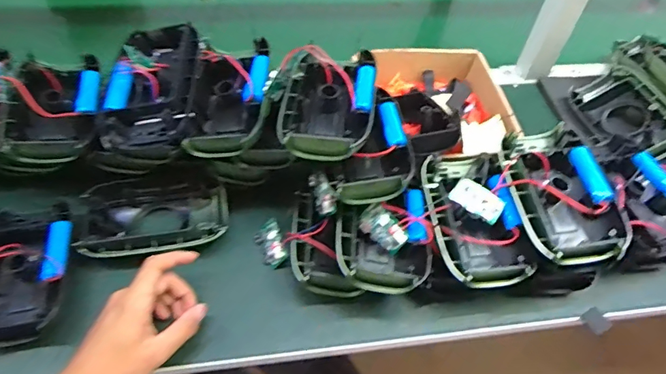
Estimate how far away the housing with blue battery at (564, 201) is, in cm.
49.5
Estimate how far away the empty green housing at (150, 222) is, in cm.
54.2
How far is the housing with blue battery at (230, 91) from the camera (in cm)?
52.8
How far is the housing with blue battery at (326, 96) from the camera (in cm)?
50.4
